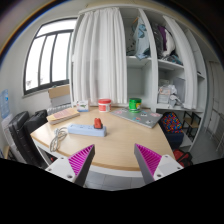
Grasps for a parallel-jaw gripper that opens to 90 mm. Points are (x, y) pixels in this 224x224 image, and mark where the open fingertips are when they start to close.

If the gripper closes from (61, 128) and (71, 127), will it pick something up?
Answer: No

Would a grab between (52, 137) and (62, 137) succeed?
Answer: Yes

